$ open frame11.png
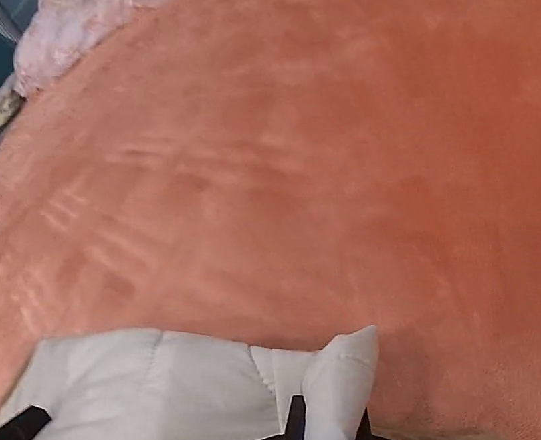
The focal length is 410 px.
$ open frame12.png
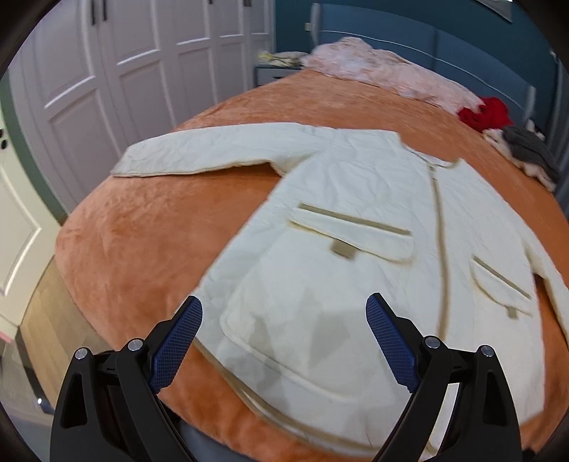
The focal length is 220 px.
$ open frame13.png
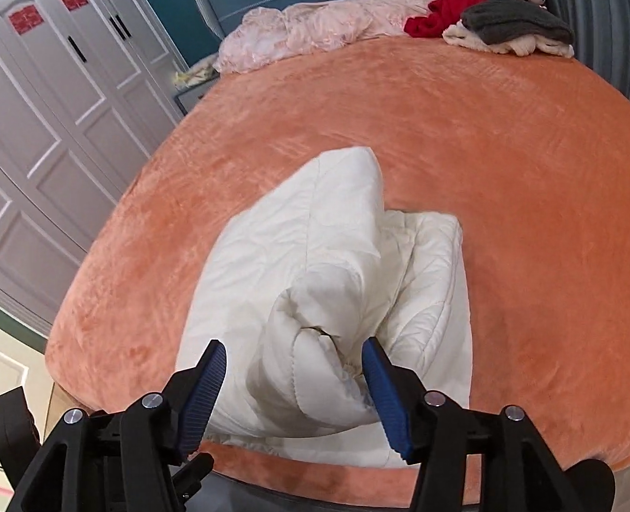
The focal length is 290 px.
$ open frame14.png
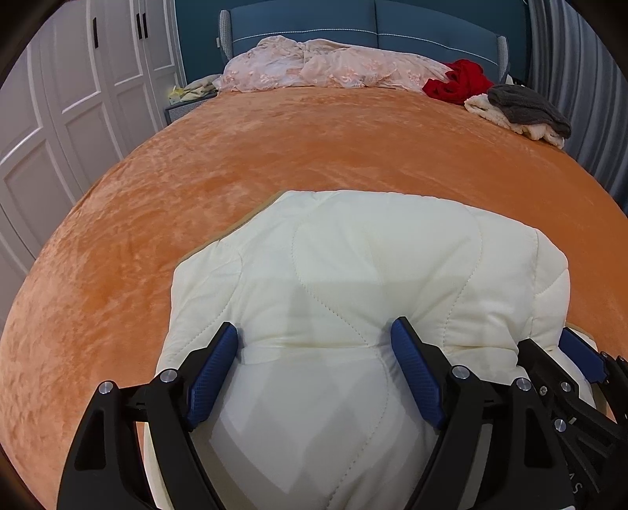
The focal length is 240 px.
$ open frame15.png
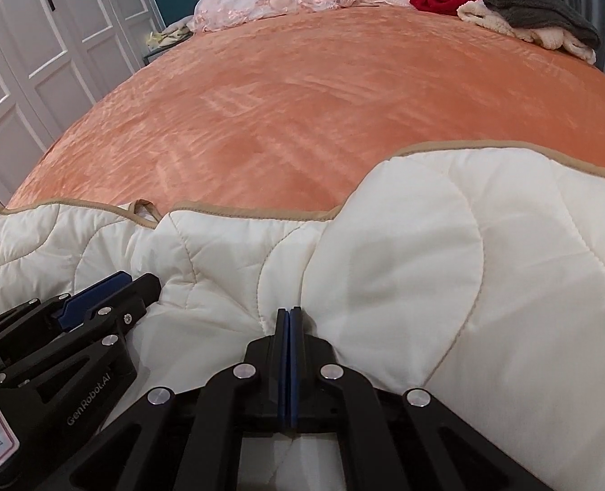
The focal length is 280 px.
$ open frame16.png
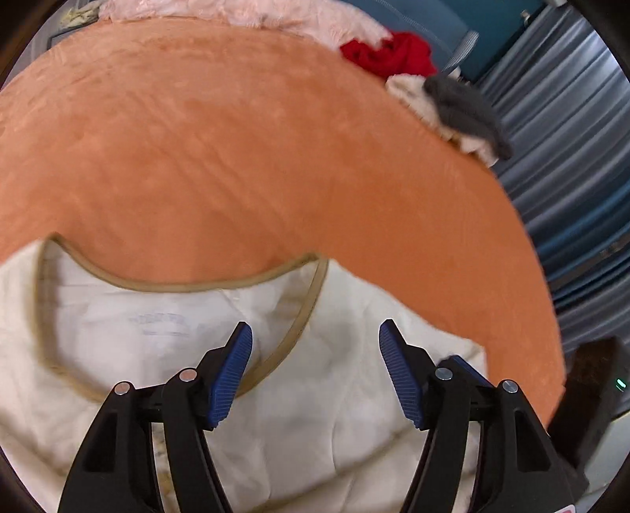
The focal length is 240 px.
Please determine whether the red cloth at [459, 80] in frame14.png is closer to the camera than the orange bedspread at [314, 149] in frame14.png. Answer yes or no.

No.

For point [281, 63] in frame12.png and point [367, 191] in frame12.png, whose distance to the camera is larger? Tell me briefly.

Point [281, 63] in frame12.png is further away.

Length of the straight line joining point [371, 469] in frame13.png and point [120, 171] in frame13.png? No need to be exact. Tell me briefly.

I get 1.68 meters.

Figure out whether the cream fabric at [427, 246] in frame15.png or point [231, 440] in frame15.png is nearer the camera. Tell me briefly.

Pretty sure it's point [231, 440] in frame15.png.

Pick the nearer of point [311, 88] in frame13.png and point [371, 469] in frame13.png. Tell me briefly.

The closer one is point [371, 469] in frame13.png.

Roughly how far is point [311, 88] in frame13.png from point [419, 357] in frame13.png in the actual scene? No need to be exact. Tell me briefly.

Best guess: 0.83 meters.

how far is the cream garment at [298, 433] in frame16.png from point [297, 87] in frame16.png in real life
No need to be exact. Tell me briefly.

Roughly 0.41 meters in a straight line.

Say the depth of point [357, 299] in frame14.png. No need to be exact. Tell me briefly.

Approximately 0.11 meters.

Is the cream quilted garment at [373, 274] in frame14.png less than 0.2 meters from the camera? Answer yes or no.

Yes.

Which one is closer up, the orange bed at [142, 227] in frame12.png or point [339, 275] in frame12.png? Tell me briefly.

It looks like point [339, 275] in frame12.png is nearer.

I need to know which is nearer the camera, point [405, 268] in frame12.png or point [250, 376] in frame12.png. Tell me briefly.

Closer: point [250, 376] in frame12.png

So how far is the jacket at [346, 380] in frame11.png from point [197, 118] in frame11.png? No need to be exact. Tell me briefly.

The distance is about 0.31 meters.

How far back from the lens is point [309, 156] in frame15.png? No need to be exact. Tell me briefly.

Maybe 0.19 meters.

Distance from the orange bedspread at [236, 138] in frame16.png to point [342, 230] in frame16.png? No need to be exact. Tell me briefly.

Just about 0.13 meters.

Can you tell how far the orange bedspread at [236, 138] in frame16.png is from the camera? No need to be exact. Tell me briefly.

I'd estimate 0.20 meters.

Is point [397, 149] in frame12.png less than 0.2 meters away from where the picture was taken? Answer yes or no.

No.

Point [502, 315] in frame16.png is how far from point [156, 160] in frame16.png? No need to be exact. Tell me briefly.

That's roughly 0.47 meters.

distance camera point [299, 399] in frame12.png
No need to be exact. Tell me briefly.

Estimated at 0.14 meters.

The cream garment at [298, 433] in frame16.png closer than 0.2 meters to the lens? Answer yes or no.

Yes.

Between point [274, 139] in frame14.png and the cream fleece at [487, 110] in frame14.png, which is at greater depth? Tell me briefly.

I think the cream fleece at [487, 110] in frame14.png.

